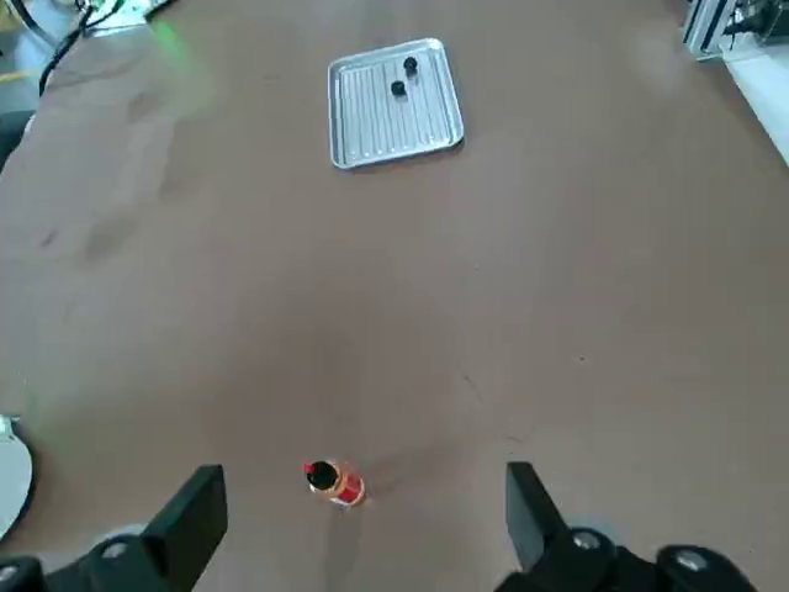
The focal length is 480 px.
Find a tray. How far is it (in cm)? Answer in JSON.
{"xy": [379, 123], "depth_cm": 73.4}
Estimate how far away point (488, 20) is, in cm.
81.5
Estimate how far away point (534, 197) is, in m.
0.621
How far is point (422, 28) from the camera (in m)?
0.838
